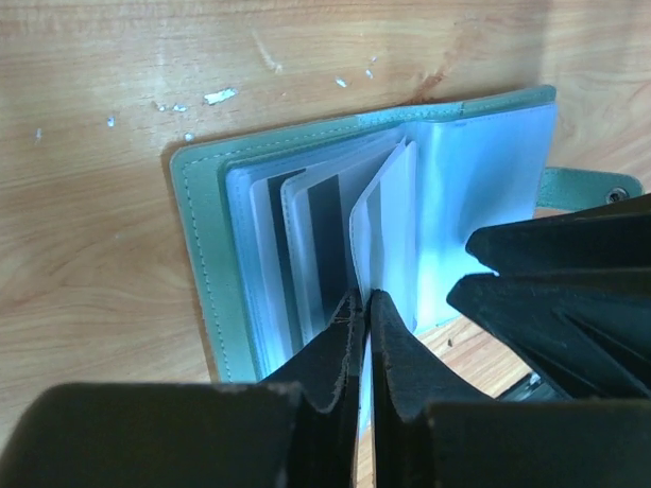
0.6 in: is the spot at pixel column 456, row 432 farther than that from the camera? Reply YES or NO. YES.
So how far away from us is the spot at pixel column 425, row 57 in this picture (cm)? 15.4 cm.
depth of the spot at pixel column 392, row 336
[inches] 4.0 in.
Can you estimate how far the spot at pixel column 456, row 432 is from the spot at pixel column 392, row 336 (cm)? 7.2 cm.
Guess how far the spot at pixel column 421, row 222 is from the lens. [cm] 17.8 cm.
